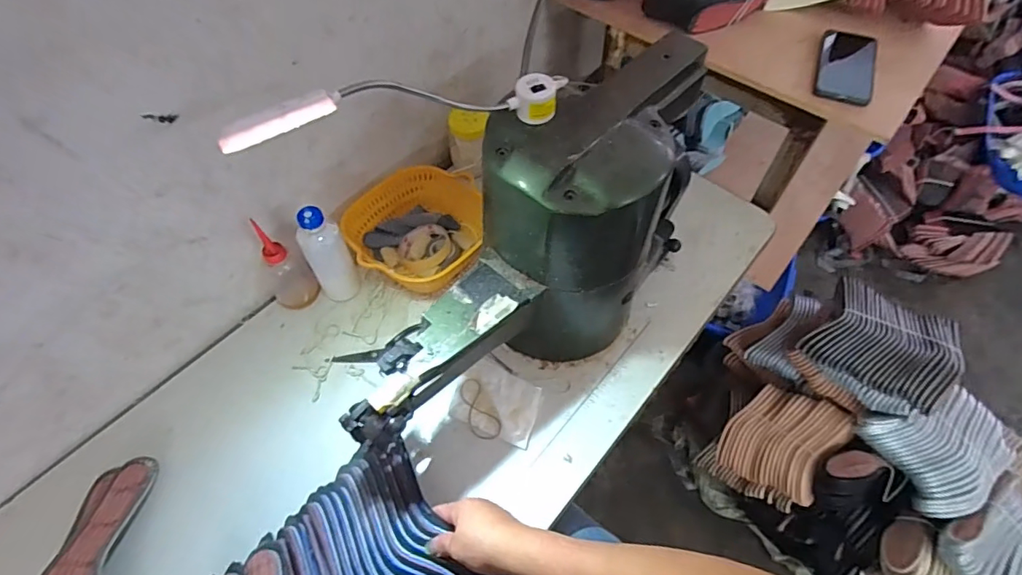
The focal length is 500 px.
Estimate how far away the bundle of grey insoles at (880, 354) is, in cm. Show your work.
Edge pixels: (834, 294), (959, 380)
Real span ~ 30.7 cm
Apparent span = sqrt((959 - 834)**2 + (380 - 294)**2) = 152 px
Distance = focal length * real span / apparent span = 500 * 30.7 / 152 = 101.0 cm
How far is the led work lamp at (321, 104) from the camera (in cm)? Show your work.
Edge pixels: (229, 124), (556, 93)
Real span ~ 28.3 cm
Apparent span = sqrt((556 - 229)**2 + (124 - 93)**2) = 328 px
Distance = focal length * real span / apparent span = 500 * 28.3 / 328 = 43.1 cm
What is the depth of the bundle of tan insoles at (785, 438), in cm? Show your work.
Edge pixels: (830, 402), (767, 502)
Real span ~ 27.4 cm
Apparent span = sqrt((830 - 767)**2 + (502 - 402)**2) = 118 px
Distance = focal length * real span / apparent span = 500 * 27.4 / 118 = 116.1 cm
